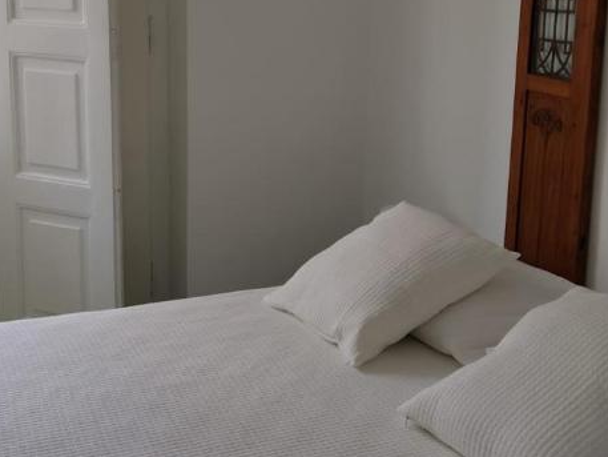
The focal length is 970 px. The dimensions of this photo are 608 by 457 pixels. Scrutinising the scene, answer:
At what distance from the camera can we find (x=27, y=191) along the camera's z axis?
3.22m

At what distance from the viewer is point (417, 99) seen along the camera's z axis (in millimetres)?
3139

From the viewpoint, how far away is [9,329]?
2.35 metres

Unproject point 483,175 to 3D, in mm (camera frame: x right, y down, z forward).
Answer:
(526, -157, 2841)

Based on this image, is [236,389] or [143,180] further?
[143,180]

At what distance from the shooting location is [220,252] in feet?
11.1

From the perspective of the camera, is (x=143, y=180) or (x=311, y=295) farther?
(x=143, y=180)

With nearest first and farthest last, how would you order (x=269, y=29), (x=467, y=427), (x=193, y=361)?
1. (x=467, y=427)
2. (x=193, y=361)
3. (x=269, y=29)

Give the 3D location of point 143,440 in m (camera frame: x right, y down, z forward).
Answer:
(-0.30, 0.40, 1.87)

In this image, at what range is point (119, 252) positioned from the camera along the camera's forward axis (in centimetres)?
317

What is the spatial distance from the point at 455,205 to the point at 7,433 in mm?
1577

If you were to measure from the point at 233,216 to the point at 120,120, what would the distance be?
51cm

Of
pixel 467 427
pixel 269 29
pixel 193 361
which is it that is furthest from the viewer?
pixel 269 29

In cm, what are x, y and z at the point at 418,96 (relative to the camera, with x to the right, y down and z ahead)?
(37, -43, 313)

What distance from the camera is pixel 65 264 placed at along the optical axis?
10.6 feet

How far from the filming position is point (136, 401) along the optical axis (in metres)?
2.01

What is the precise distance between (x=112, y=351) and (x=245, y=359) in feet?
1.00

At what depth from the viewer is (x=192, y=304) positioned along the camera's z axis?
2547 mm

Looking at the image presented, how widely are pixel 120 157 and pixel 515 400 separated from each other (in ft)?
5.77

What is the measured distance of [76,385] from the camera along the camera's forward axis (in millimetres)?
2074

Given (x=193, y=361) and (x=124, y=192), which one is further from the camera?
(x=124, y=192)

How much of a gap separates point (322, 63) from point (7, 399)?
1.76m

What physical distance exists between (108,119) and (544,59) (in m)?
1.36
